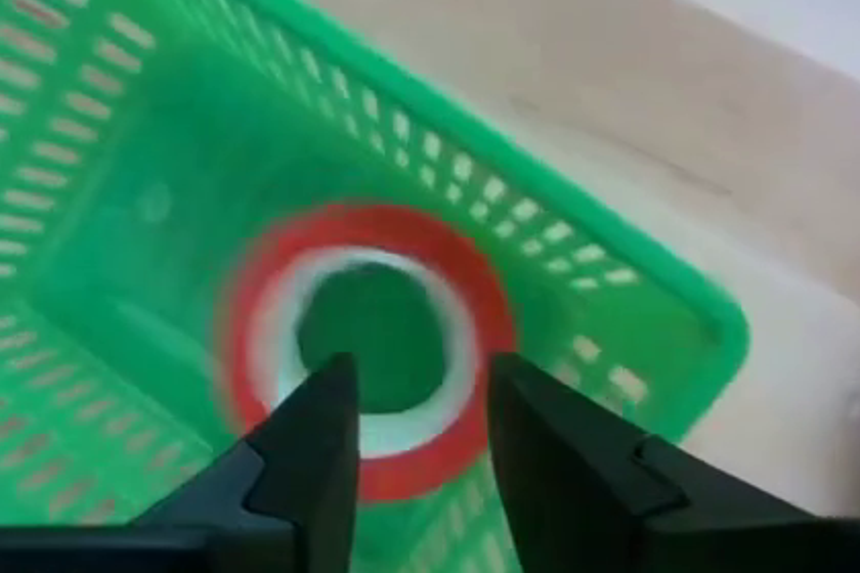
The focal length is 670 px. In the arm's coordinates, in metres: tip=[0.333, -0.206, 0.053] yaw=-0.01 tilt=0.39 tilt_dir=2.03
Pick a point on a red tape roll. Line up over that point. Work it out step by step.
Red tape roll: pixel (388, 228)
Where the gripper would land: (456, 353)
Offset right in the image: about -0.014 m
Offset up in the image: about 0.028 m
Image right, in the arm's axes = (cos(yaw), sin(yaw)) = (cos(-0.01), sin(-0.01)) = (1.000, -0.010)
Image up, in the arm's axes = (-sin(yaw), cos(yaw)) = (0.010, 1.000)
Move = offset right * image right + offset up * image up = -0.014 * (1.000, -0.010) + 0.028 * (0.010, 1.000) = (-0.014, 0.028) m
New position = tip + move = (0.333, -0.206) + (-0.014, 0.028) = (0.319, -0.178) m
Distance to move = sqrt((-0.014)^2 + 0.028^2) = 0.031 m
Lined up before moving (within 0.02 m)? 0.031 >= 0.02, so no
